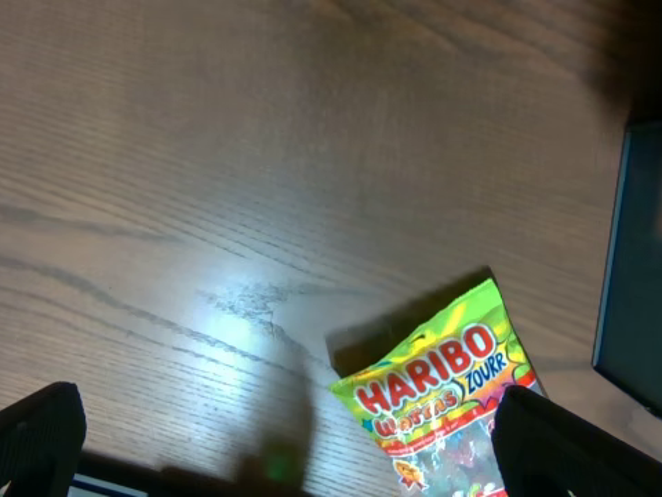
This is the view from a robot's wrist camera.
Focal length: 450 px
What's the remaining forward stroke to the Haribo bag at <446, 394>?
That'd be 0.174 m.
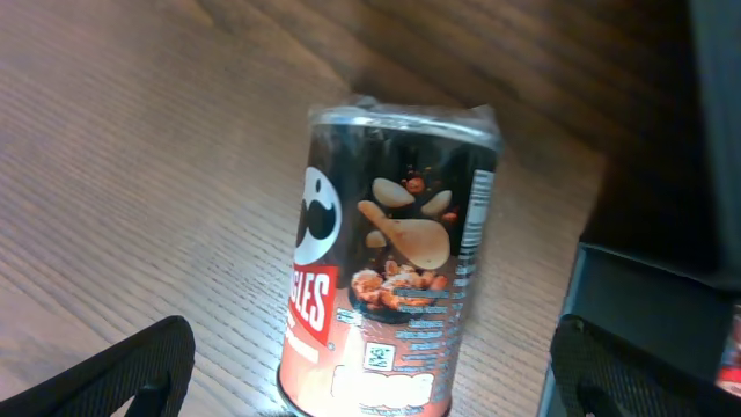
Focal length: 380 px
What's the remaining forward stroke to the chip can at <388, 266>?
That'd be 0.022 m.
